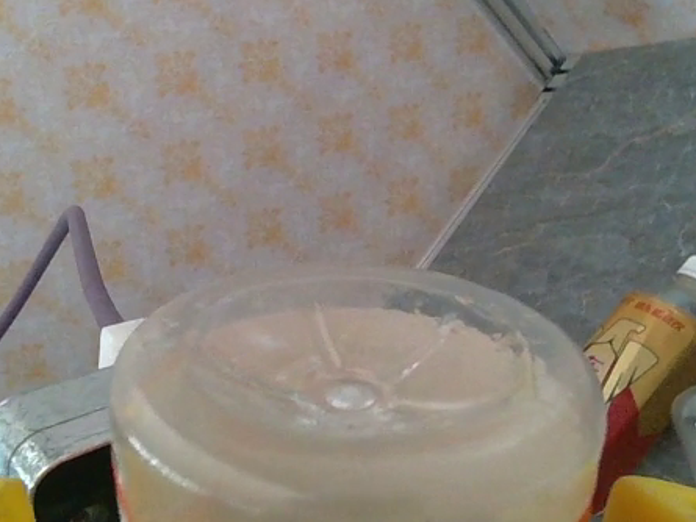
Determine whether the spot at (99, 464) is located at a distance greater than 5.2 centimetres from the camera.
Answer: yes
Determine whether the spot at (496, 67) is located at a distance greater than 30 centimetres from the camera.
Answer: yes
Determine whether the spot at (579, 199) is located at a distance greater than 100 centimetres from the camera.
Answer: no
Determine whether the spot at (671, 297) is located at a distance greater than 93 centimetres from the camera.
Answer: no
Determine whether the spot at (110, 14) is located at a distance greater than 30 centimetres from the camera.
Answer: yes
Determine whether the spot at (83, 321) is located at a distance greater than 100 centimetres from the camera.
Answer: no
